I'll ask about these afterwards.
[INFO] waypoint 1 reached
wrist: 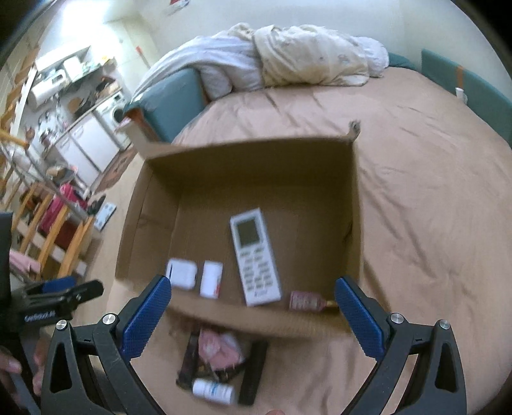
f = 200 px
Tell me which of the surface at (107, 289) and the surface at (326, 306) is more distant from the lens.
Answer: the surface at (107, 289)
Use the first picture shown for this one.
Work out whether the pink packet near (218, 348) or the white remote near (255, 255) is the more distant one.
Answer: the white remote
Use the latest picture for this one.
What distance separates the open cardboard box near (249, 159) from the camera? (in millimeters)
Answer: 231 mm
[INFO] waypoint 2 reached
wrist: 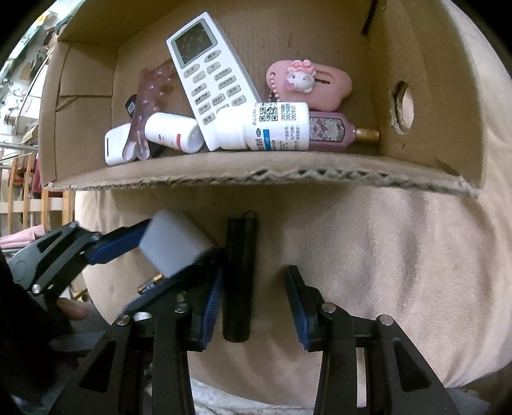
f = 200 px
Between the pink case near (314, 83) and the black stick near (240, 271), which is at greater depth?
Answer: the black stick
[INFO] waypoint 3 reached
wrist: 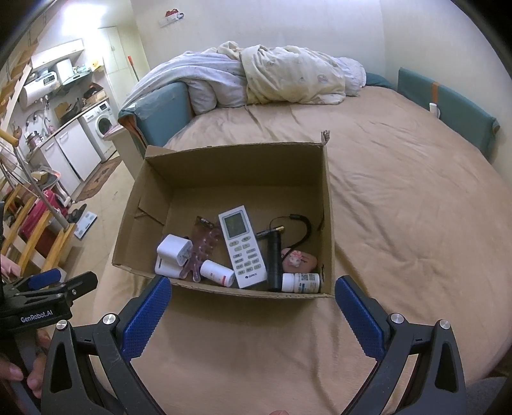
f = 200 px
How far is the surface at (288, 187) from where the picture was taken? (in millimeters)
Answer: 322 mm
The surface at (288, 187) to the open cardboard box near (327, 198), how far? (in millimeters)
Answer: 127 mm
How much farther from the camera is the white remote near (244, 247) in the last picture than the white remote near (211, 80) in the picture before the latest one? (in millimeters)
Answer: 173 mm
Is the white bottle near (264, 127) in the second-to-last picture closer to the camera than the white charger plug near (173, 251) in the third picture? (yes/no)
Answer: yes
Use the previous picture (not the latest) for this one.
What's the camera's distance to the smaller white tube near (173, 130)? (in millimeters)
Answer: 120 mm
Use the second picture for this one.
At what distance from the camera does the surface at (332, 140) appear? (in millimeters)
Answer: 100 mm
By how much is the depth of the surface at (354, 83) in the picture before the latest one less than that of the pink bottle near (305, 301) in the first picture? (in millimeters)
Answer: 124 mm
